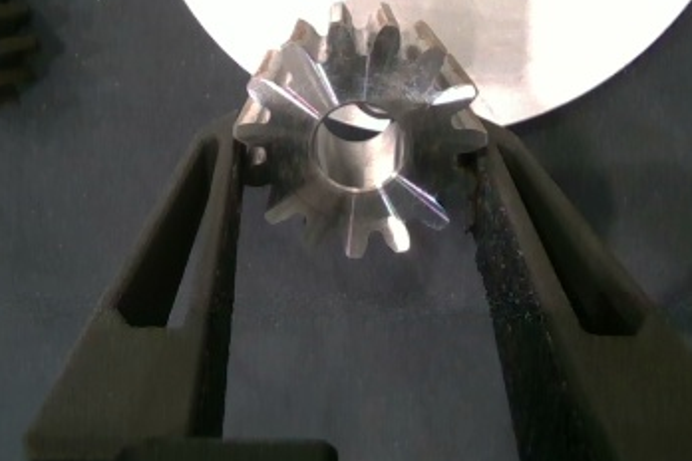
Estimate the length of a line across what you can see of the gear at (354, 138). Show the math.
True span ≈ 4.3 cm
Opposite edges: (306, 240), (406, 30)
Span in pixels = √((406 − 306)² + (240 − 30)²) = 233 px
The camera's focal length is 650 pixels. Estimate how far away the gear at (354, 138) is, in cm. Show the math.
Distance from the camera = focal length × true span / span in pixels = 650 × 4.3 / 233 = 12.0 cm
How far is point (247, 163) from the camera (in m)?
0.114
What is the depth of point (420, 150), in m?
0.112
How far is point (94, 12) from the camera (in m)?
0.167
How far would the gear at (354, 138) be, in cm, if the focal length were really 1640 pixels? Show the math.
Distance from the camera = focal length × true span / span in pixels = 1640 × 4.3 / 233 = 30.3 cm
